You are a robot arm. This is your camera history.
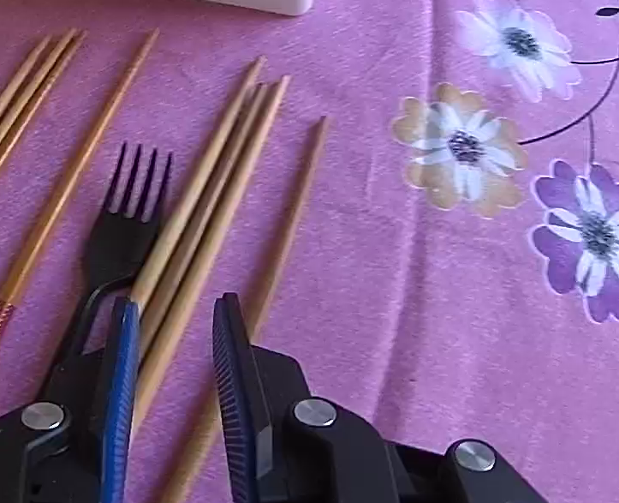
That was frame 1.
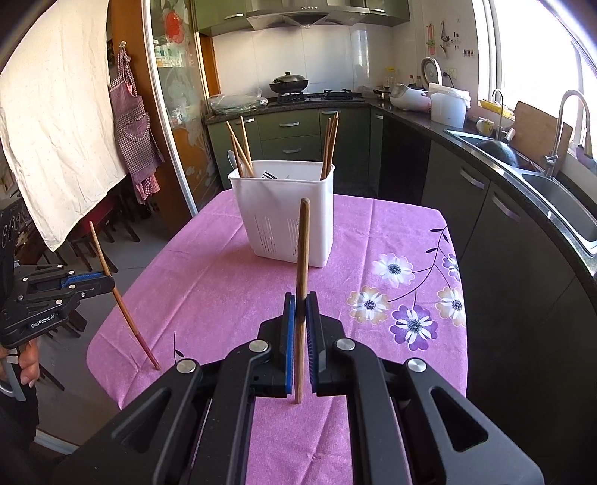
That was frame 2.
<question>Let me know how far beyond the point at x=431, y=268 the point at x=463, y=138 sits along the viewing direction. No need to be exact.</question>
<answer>About 380 millimeters</answer>
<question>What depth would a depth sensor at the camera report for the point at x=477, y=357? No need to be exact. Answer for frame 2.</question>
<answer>About 570 millimeters</answer>
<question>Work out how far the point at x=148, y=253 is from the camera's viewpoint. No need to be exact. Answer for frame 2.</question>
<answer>About 1593 millimeters</answer>
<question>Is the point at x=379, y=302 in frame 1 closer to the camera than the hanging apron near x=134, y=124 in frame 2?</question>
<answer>Yes</answer>
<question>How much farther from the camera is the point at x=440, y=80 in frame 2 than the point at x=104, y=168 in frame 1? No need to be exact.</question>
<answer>737 millimeters</answer>
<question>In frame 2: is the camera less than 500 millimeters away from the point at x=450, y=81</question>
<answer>No</answer>
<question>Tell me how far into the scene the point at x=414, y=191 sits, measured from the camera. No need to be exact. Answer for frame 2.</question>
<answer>About 1080 millimeters</answer>
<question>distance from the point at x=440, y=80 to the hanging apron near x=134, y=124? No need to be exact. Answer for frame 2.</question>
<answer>About 1845 millimeters</answer>
